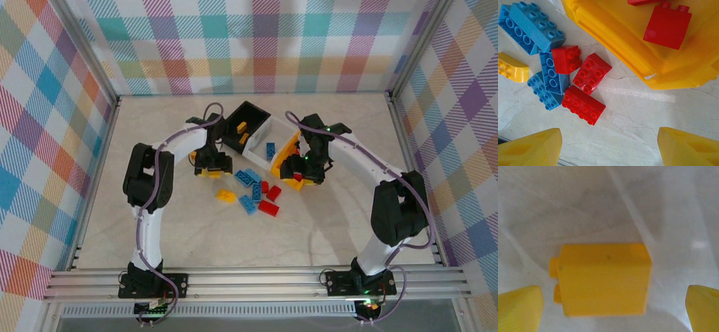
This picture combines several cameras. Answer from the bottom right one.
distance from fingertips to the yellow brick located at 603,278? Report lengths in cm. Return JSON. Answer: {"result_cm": 1.9}
